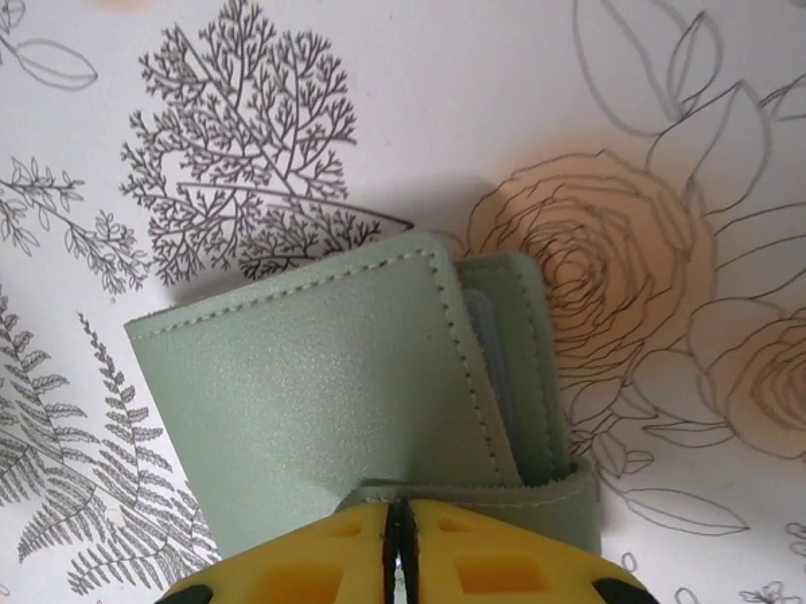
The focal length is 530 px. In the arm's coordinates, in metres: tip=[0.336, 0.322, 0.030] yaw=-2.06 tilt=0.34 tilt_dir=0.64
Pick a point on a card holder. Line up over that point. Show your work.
Card holder: pixel (310, 390)
Spot straight below the gripper: (426, 467)
Error right in the image ≈ -0.018 m
Error up in the image ≈ 0.022 m
Image right, in the arm's axes = (cos(yaw), sin(yaw)) = (cos(-2.06), sin(-2.06)) = (-0.470, -0.883)
Image up, in the arm's axes = (-sin(yaw), cos(yaw)) = (0.883, -0.470)
Move = error right × image right + error up × image up = -0.018 × (-0.470, -0.883) + 0.022 × (0.883, -0.470) = (0.028, 0.006) m
New position = tip + move = (0.336, 0.322) + (0.028, 0.006) = (0.364, 0.328) m
Distance to move = √(0.028² + 0.006²) = 0.029 m
Lined up before moving (within 0.02 m)? 0.029 ≥ 0.02, so no
